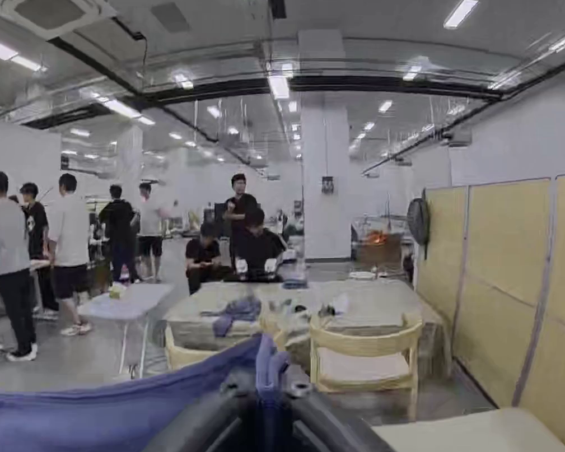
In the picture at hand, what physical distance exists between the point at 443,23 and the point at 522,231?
21.008ft

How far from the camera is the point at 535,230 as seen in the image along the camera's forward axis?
4.342ft

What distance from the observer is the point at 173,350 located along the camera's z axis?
1187mm

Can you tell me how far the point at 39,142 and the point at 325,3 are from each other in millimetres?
6426

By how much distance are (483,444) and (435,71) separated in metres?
7.734

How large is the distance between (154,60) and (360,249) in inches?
259.95

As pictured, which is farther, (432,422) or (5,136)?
(5,136)

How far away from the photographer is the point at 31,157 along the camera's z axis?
15.957 feet

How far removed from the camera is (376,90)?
591.4 cm

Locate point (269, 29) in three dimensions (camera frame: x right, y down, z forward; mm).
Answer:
(-270, -4280, 6095)

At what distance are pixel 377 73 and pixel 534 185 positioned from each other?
583.1 cm

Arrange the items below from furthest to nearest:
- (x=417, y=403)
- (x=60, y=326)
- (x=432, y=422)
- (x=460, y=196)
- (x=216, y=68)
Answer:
(x=216, y=68)
(x=60, y=326)
(x=460, y=196)
(x=417, y=403)
(x=432, y=422)

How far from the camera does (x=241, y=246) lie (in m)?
3.333

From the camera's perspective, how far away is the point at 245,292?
2.725 m

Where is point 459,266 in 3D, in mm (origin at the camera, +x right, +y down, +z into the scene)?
(1386, 314, 2231)

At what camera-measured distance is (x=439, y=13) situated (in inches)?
202.01

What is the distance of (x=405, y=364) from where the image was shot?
4.793 ft

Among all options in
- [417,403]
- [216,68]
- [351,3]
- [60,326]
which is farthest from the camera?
[216,68]

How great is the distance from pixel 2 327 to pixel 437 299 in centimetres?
480.0

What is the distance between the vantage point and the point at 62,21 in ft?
7.591

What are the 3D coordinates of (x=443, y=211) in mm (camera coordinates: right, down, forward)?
(1434, -133, 2595)

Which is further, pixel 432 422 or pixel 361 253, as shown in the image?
pixel 361 253

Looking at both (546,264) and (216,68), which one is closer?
(546,264)
